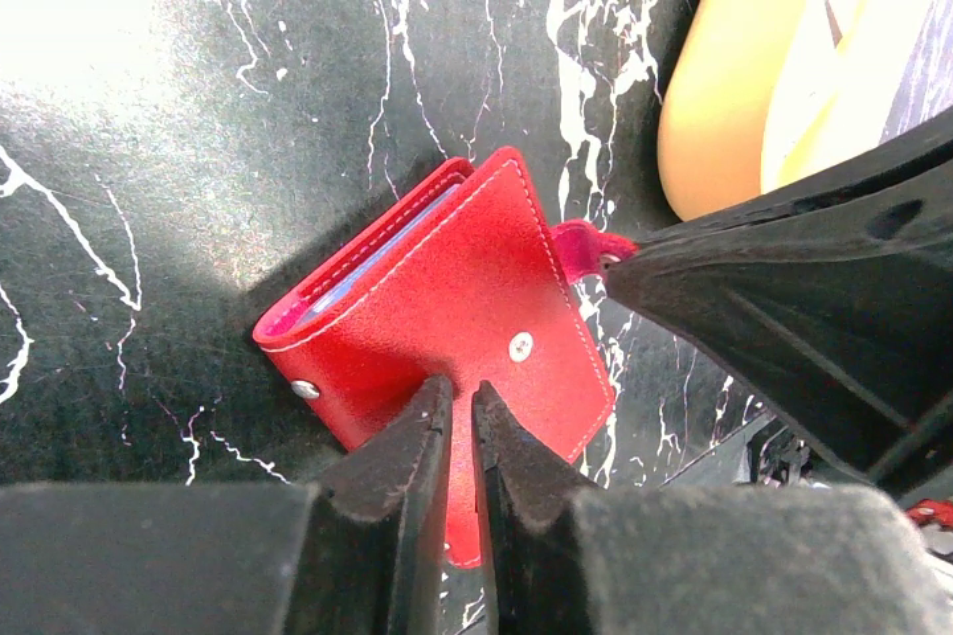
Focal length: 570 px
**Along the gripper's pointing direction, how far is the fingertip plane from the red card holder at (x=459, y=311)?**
Approximately 0.013 m.

